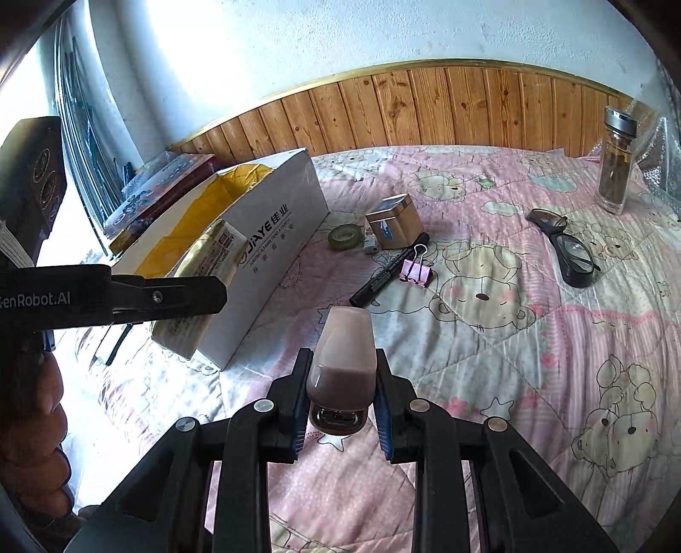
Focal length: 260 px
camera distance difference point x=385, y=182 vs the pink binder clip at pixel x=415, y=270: 17.8 cm
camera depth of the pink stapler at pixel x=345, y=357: 9.0 cm
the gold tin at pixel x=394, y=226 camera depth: 28.6 cm
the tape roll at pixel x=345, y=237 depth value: 35.0 cm
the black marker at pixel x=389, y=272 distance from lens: 27.9 cm
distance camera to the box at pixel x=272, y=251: 30.7 cm
